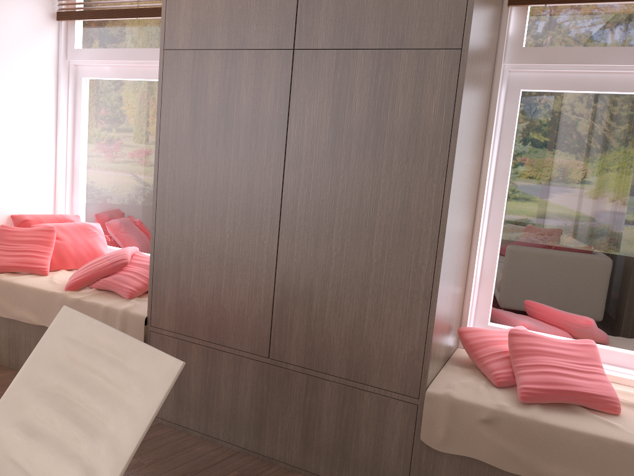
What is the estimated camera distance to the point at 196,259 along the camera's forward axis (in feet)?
8.36

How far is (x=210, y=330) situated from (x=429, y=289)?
1060mm

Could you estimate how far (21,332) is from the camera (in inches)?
124

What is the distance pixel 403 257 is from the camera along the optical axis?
212cm

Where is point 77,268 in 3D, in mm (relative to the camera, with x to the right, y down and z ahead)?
(-1515, 190, 3468)

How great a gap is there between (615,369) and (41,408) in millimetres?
2305

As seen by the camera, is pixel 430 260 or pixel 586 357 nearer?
pixel 430 260

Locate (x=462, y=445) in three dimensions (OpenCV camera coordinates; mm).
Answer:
(545, 780, 2062)

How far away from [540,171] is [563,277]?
50 centimetres

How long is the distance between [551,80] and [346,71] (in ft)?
3.27

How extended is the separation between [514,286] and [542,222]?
334 millimetres

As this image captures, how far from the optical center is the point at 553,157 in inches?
98.9

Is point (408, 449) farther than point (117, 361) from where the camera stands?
Yes

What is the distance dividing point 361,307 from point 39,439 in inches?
47.6

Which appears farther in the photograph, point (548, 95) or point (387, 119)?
point (548, 95)

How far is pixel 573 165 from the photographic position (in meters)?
2.48

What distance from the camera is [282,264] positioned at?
2352 millimetres

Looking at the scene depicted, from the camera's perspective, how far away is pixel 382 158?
2115mm

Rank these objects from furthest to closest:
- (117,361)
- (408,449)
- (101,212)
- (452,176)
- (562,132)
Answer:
(101,212) > (562,132) > (408,449) > (452,176) > (117,361)

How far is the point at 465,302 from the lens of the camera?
8.61 ft

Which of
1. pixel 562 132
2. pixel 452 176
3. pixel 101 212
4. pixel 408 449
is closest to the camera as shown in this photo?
pixel 452 176

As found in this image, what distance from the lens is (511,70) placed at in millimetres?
2535

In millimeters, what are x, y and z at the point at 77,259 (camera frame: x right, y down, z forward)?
(-1510, 135, 3464)
